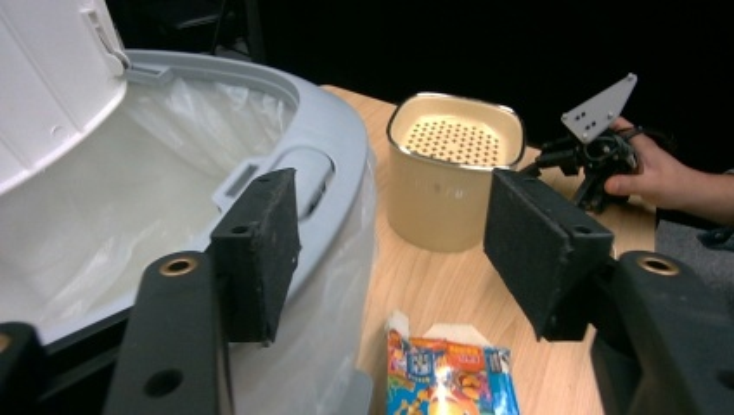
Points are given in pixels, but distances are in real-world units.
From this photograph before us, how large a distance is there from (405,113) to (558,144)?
21.6 centimetres

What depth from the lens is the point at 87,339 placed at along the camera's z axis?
65 mm

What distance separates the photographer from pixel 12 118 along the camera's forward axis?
0.577ft

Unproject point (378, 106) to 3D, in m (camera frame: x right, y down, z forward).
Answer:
(0.021, -0.189, 0.701)

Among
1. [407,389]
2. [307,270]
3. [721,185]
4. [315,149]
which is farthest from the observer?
[721,185]

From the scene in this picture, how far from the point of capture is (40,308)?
0.223 metres

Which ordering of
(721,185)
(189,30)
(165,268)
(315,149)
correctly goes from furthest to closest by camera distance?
1. (189,30)
2. (721,185)
3. (315,149)
4. (165,268)

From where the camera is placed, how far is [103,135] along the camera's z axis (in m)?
0.229

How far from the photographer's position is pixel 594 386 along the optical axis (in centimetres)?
33.2

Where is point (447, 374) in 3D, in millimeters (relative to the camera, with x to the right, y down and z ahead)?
(68, 141, 316)

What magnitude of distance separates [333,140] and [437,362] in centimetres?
24.1

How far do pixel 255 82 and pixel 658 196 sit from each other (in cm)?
45.7

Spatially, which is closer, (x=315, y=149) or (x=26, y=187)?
(x=315, y=149)

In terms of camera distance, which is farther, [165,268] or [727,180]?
[727,180]

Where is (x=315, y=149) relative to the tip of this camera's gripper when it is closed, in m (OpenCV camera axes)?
(-0.026, -0.019, 0.046)

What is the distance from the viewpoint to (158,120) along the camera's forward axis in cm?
23.9

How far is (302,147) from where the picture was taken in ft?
0.502

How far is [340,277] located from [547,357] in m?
0.293

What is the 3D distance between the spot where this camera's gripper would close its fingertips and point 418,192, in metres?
0.292

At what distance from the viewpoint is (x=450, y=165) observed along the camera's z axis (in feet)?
1.168

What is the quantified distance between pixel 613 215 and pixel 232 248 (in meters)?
0.557

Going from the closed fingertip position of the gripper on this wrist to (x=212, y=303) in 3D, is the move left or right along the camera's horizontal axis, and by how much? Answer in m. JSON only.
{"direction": "left", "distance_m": 0.031}

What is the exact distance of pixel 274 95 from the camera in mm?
210

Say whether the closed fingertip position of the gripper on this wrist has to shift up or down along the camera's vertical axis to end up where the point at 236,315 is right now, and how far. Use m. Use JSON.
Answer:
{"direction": "down", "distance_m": 0.027}

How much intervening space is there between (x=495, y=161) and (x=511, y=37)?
78.5cm

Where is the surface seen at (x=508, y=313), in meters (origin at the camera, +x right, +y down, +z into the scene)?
(0.145, 0.109, 0.386)

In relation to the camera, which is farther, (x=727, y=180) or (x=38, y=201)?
(x=727, y=180)
